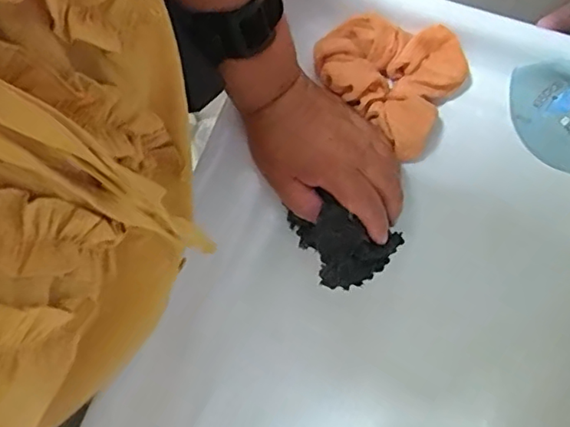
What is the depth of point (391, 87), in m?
0.449
